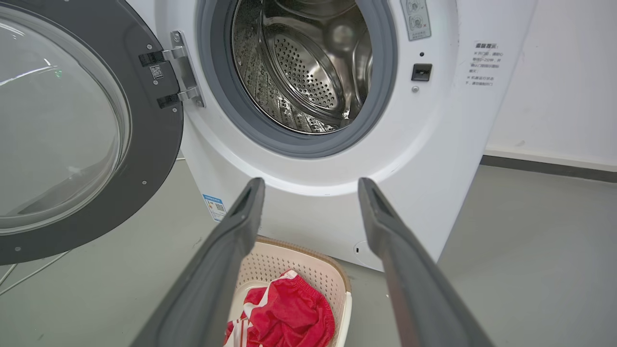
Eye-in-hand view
The machine at 433,145 has a depth from the camera of 13.4 inches.
The photo places the point at 65,42 at a depth of 12.2 inches.
Ranking the point at 240,213 and the point at 304,156 by depth, the farther comes out as the point at 304,156.
Given the point at 140,134 and the point at 216,248, the farther one from the lens is the point at 140,134.
The depth of the point at 274,220 is 24.1 inches.
From the look of it, the point at 251,321 is 16.6 inches from the camera.
The vector from the point at 140,134 to the machine at 433,145 has a length of 18.9 inches.
